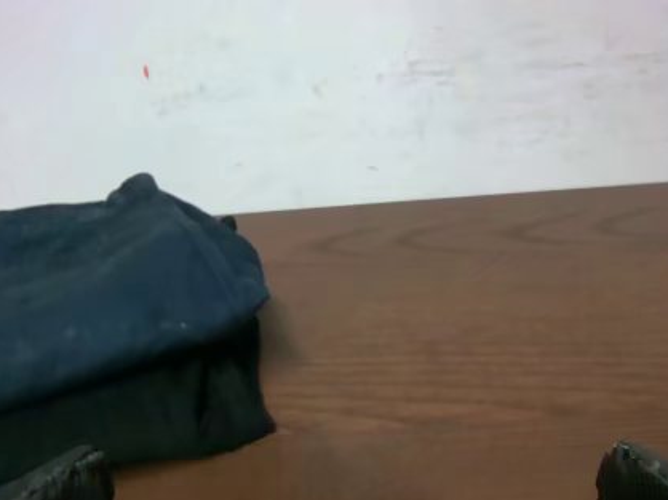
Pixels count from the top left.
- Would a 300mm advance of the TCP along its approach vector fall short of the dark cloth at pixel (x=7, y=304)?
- No.
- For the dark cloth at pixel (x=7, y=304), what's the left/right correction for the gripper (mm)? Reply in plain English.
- Roughly 187mm to the left for the dark cloth at pixel (x=7, y=304).
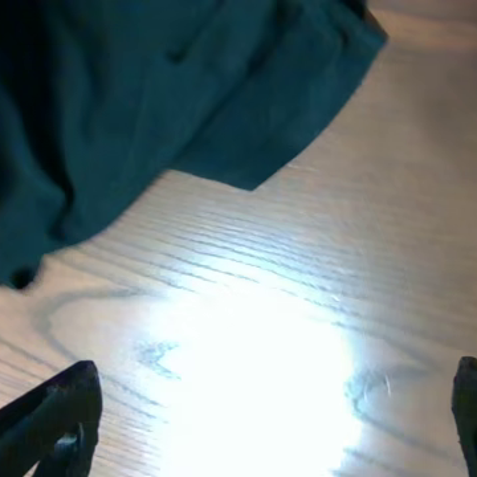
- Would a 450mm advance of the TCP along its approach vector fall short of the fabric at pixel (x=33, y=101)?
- No.
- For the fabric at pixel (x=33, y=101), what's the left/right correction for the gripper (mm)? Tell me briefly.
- Roughly 167mm to the left for the fabric at pixel (x=33, y=101).
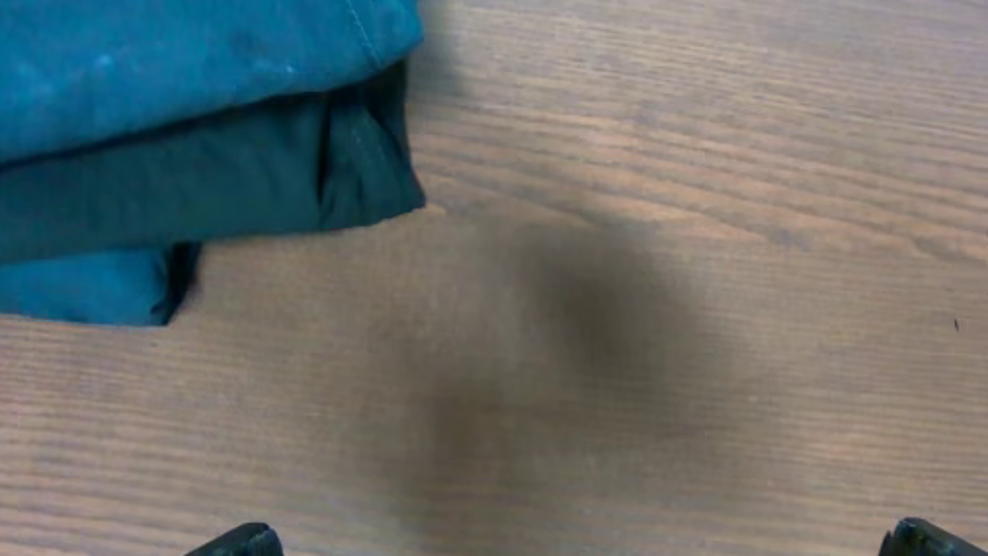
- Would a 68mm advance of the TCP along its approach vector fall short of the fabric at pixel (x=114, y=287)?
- Yes.
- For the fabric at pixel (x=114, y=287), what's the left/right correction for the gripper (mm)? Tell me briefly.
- Roughly 181mm to the left for the fabric at pixel (x=114, y=287).
